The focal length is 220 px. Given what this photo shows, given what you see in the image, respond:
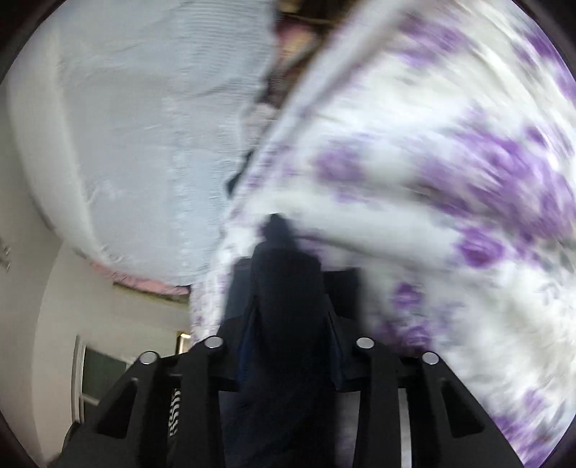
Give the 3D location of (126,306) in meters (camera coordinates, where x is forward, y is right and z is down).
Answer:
(1.440, -1.377, 0.522)

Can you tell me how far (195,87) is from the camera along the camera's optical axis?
30.3cm

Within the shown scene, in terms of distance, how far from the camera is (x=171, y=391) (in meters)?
0.061

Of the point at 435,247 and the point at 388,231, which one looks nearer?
the point at 435,247

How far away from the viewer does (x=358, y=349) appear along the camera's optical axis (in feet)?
0.235

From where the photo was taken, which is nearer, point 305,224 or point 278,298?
point 278,298

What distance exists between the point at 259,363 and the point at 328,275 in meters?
0.065

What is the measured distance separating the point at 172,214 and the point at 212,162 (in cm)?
26.9

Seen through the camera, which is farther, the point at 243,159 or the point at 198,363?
the point at 243,159

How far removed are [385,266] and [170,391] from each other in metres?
0.116

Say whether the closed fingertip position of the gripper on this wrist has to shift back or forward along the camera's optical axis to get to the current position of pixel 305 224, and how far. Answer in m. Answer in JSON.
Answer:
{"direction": "forward", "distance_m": 0.058}

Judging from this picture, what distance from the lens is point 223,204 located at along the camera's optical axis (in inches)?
24.43

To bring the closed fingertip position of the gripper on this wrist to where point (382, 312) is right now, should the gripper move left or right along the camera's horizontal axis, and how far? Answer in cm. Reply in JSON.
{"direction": "right", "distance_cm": 4.7}

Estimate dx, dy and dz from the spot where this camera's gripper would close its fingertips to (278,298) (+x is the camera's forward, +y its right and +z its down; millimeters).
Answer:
(-21, -7, -10)

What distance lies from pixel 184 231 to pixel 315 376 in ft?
2.467

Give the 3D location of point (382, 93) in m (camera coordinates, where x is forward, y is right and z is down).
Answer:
(0.095, 0.052, -0.085)

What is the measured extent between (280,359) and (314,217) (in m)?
0.113

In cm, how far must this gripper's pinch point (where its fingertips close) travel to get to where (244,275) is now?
6.6

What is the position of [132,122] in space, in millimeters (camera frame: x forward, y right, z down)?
(364, -373, -288)

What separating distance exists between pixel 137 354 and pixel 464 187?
2.049 meters

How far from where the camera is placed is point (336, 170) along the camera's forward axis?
142mm

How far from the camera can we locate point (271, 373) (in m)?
0.089

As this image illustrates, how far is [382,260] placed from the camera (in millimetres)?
112

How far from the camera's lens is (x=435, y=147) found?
0.072 metres

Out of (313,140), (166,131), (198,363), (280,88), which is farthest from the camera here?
(166,131)

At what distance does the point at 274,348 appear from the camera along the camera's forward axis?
0.310 feet

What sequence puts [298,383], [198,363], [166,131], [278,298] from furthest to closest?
1. [166,131]
2. [278,298]
3. [298,383]
4. [198,363]
